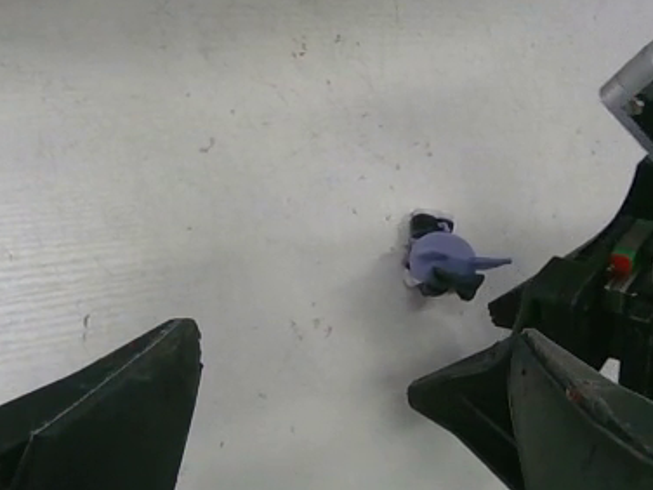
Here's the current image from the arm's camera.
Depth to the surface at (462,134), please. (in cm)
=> 40.5 cm
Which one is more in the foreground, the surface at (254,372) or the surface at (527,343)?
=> the surface at (527,343)
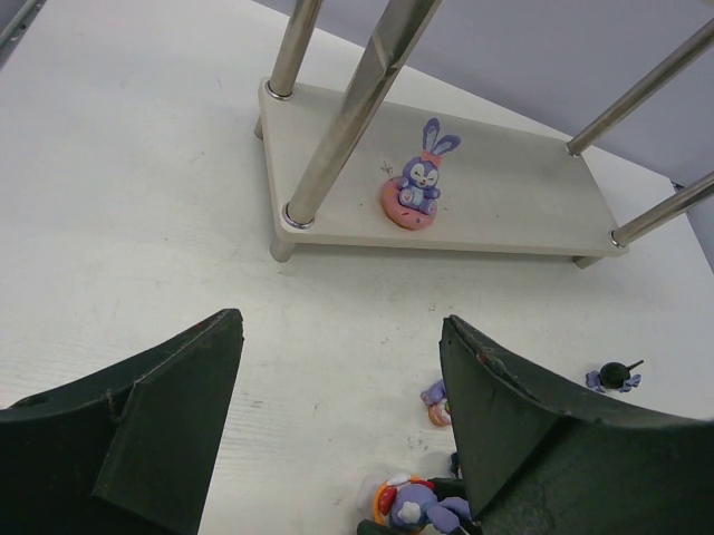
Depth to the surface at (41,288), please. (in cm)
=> 34.3 cm
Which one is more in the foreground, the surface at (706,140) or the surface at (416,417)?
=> the surface at (416,417)
